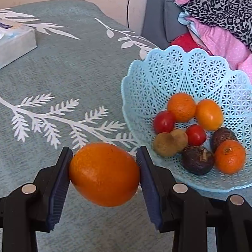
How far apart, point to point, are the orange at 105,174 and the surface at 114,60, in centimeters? 26.7
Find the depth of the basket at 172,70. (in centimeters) 28.3
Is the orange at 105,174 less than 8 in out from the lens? Yep
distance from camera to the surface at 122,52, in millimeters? 342
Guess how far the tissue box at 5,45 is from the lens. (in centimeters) 24.5
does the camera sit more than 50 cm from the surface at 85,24 Nope
